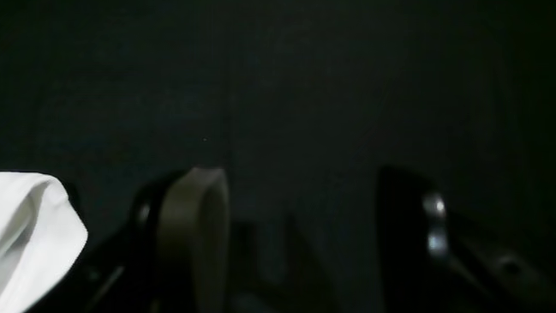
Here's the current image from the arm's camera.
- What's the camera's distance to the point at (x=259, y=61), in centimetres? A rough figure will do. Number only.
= 37
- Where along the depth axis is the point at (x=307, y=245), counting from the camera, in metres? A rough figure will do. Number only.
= 0.33
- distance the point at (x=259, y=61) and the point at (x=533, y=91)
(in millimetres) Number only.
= 285
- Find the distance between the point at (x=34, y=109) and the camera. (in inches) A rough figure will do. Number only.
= 12
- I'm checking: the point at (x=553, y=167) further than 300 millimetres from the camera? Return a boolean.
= true
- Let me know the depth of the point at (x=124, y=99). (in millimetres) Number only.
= 321
